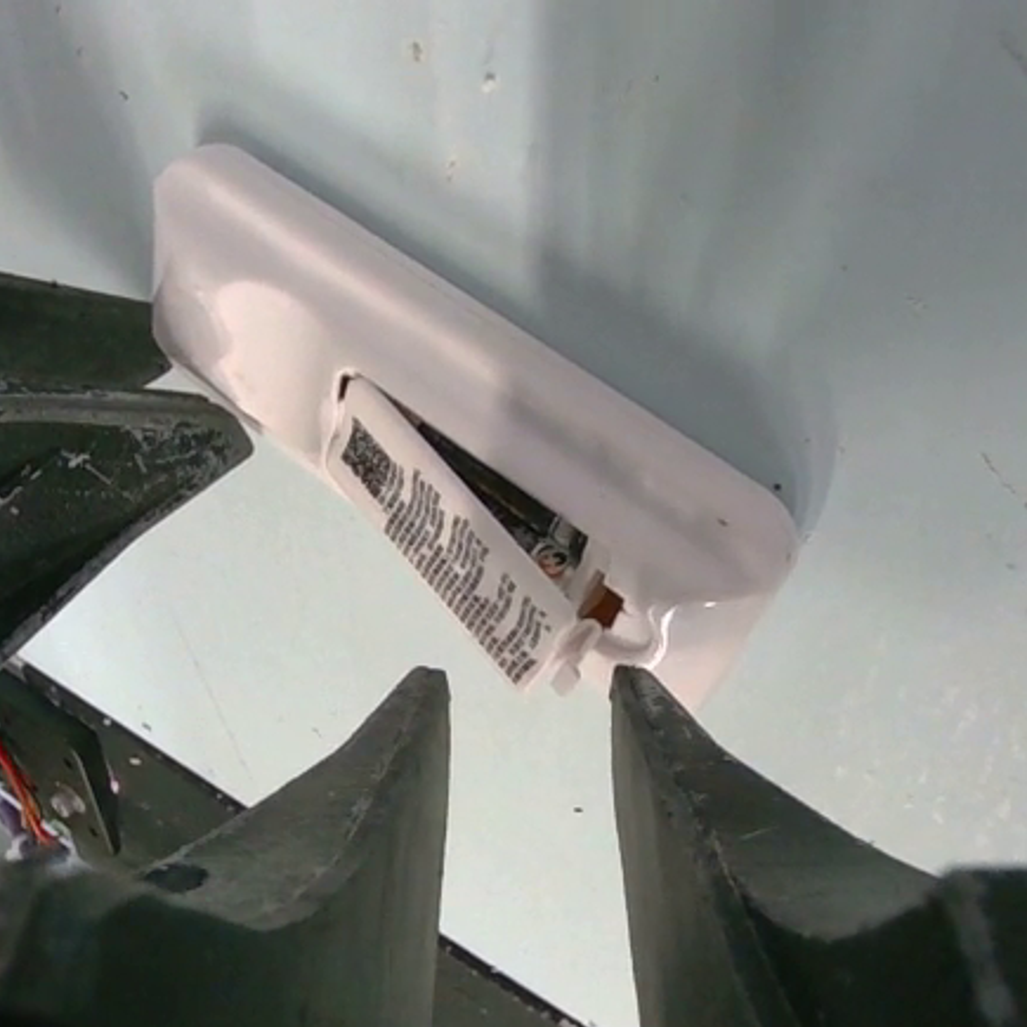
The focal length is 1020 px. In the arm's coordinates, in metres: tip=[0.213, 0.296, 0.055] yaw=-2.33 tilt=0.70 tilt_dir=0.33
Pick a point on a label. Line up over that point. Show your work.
Label: pixel (508, 603)
Going straight down, the gripper lands at: (562, 660)
Gap right in the image ≈ -0.012 m
Gap up in the image ≈ 0.005 m
Image right, in the arm's axes = (cos(yaw), sin(yaw)) = (cos(-2.33), sin(-2.33)) = (-0.688, -0.725)
Image up, in the arm's axes = (-sin(yaw), cos(yaw)) = (0.725, -0.688)
Move = gap right · image right + gap up · image up = -0.012 · (-0.688, -0.725) + 0.005 · (0.725, -0.688) = (0.012, 0.005) m
Goal = tip + move = (0.213, 0.296) + (0.012, 0.005) = (0.225, 0.301) m
Distance to move = √(0.012² + 0.005²) = 0.013 m
Lined up already (within 0.02 m)? 0.013 < 0.02, so yes
